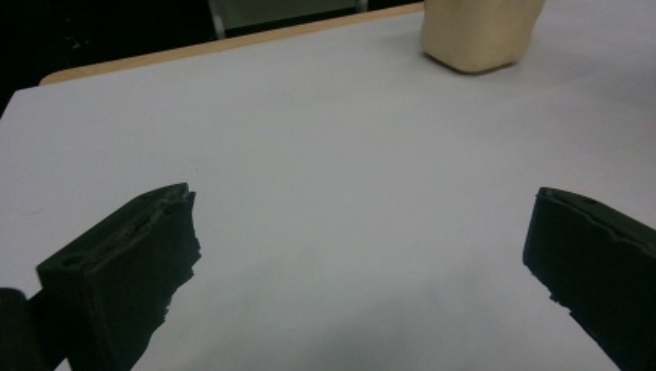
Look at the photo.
Measure the point at x=82, y=61 to the cup at pixel x=478, y=36, straight line. Answer in centimeters. Just the number.
Answer: 155.0
Between the point at x=129, y=280 and the point at x=455, y=19, what's the distance, in centimeters? Just the number.
Answer: 31.7
The point at x=23, y=62 from the point at x=426, y=337, distance, in centimeters? Just the number.
Answer: 149.8
Based on this photo, what's the distance between the point at x=451, y=175 and the point at x=217, y=125, in centimeters? Just the number.
Answer: 17.9
I want to know how far the point at x=23, y=62 is from the camera. Answer in centimeters. Just the number.
Answer: 110.3
What's the depth to the cup at pixel x=478, y=36, in centimeters? Just the number.
Answer: 28.4
How far away does the point at x=451, y=175 sit from the point where this was shot, in centimeters? Just the number.
Answer: 21.3
